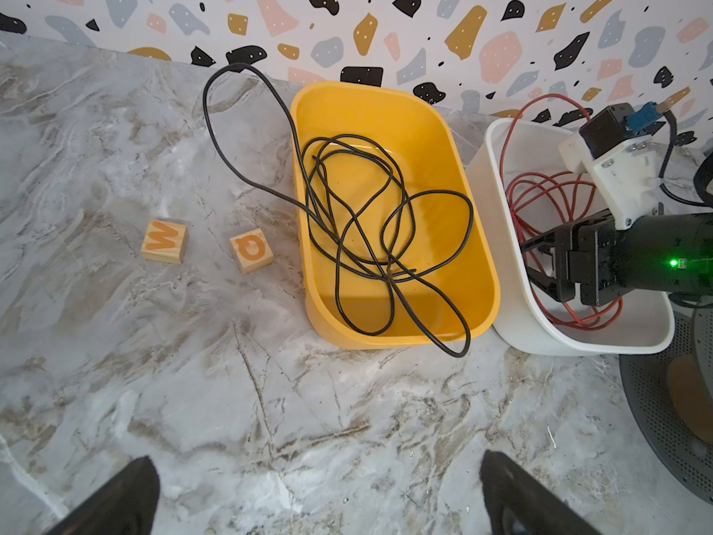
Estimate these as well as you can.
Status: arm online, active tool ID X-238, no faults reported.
Q1. Is it the point at column 571, row 138 or the yellow tub @ column 361, row 341 that's farther from the camera? Answer in a sentence.
A1. Of the point at column 571, row 138 and the yellow tub @ column 361, row 341, the one with the larger depth is the point at column 571, row 138.

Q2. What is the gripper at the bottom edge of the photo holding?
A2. Nothing, it's empty.

Q3. What's the distance to the point at column 336, row 241 from the camera position? (Unit: cm) Answer in a sentence.
A3. The point at column 336, row 241 has a depth from the camera of 30.0 centimetres.

Q4. depth check: the point at column 326, row 344 vs the point at column 62, row 28, which is farther
Answer in a sentence.
A4. Between the point at column 326, row 344 and the point at column 62, row 28, the one lying at greater depth is the point at column 62, row 28.

Q5. Can you tell how far the white tub @ column 511, row 307 is from the camera? (Unit: cm) Answer in a sentence.
A5. The distance between the lens and the white tub @ column 511, row 307 is 31.0 centimetres.

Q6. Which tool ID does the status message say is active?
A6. The active tool ID is X-238.

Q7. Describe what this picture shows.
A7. A marble-patterned surface holds a yellow tub with a tangled black wire, a white tub with a red-orange wire, and two wooden letter blocks, with a second robot gripper reaching in from the right.

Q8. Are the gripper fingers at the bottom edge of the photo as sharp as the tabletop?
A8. No, the fingers look blurry while the tabletop is fairly sharp.

